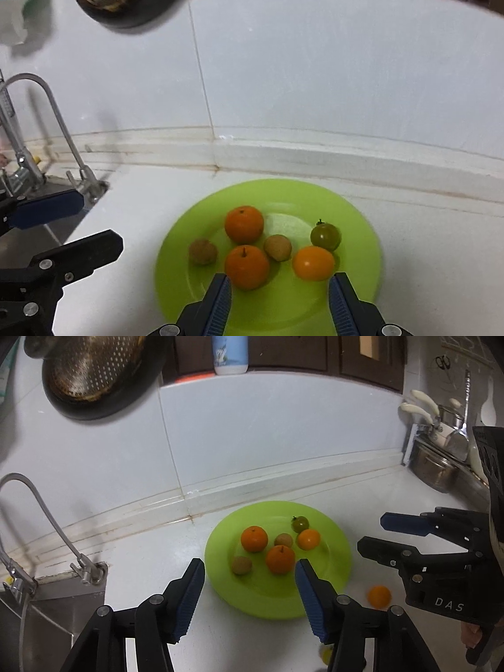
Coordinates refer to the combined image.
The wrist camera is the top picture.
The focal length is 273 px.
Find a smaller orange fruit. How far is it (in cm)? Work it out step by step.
Location: (314, 263)
Edge pixels: (292, 262), (335, 264)
Span in the image = √((335 - 292)² + (264 - 262)²) = 43 px
Physical span ≈ 3.9 cm
Depth = focal length · physical span / span in the image = 273 · 3.9 / 43 = 24.8 cm
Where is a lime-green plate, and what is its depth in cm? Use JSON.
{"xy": [170, 256], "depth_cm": 26.1}
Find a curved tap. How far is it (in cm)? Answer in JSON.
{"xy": [63, 125], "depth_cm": 30.8}
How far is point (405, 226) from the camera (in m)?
0.292
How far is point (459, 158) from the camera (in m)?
0.296
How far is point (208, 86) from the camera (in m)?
0.324
